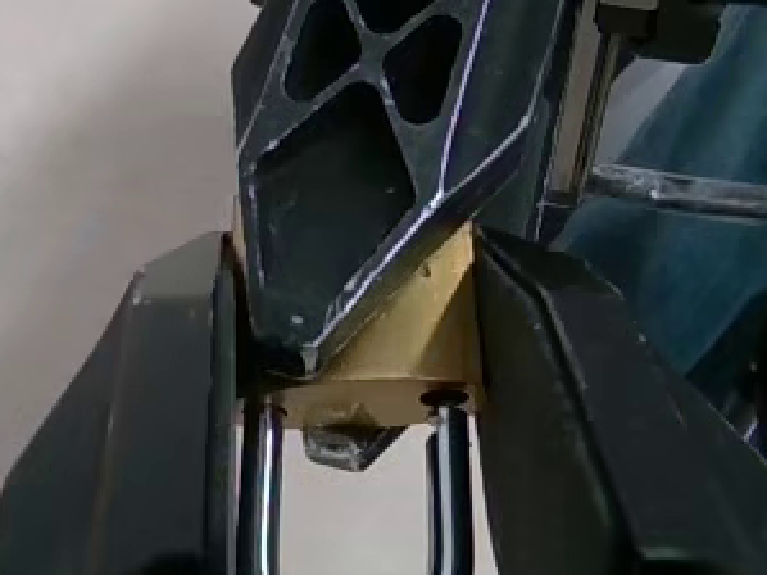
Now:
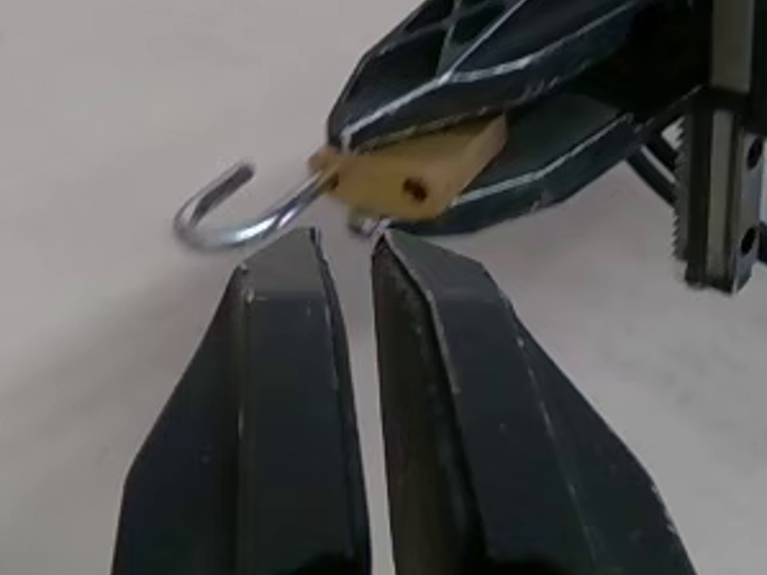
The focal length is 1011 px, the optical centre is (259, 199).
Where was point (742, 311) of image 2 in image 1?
hidden
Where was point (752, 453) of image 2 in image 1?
hidden
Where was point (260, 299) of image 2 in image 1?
on the gripper
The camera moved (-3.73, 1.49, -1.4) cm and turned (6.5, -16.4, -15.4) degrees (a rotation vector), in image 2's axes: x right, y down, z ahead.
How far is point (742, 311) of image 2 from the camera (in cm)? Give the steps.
Same point in image 1: hidden, so can't triangulate
Estimated depth ≈ 34.7 cm
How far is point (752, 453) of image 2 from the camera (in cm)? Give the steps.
Same point in image 1: hidden, so can't triangulate
Estimated depth ≈ 30.1 cm
